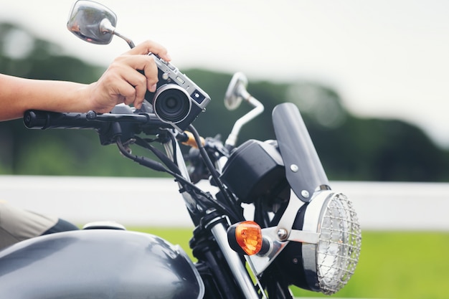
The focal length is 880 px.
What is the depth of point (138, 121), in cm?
136.0
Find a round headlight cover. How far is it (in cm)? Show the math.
Position in the image: (329, 247)
Opposite edges: (310, 290), (340, 193)
Apparent size = √((340 − 310)² + (290 − 193)²) = 102 px
Actual size ≈ 14.6 cm
Distance = focal length × actual size ÷ apparent size = 880 × 14.6 ÷ 102 = 126.0 cm
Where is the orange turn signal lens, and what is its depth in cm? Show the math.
Position in the image: (245, 237)
Opposite edges: (230, 226), (261, 247)
Apparent size = √((261 − 230)² + (247 − 226)²) = 37 px
Actual size ≈ 5.3 cm
Distance = focal length × actual size ÷ apparent size = 880 × 5.3 ÷ 37 = 126.1 cm
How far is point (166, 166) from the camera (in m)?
1.42
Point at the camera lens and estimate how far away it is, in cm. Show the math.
Position in the image: (171, 103)
Opposite edges: (164, 85), (178, 122)
Apparent size = √((178 − 164)² + (122 − 85)²) = 40 px
Actual size ≈ 5.7 cm
Distance = focal length × actual size ÷ apparent size = 880 × 5.7 ÷ 40 = 125.4 cm
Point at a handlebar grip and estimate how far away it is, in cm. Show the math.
Position in the image: (60, 120)
Opposite edges: (24, 117), (107, 125)
Apparent size = √((107 − 24)² + (125 − 117)²) = 83 px
Actual size ≈ 12.7 cm
Distance = focal length × actual size ÷ apparent size = 880 × 12.7 ÷ 83 = 134.7 cm
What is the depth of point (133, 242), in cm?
131.2
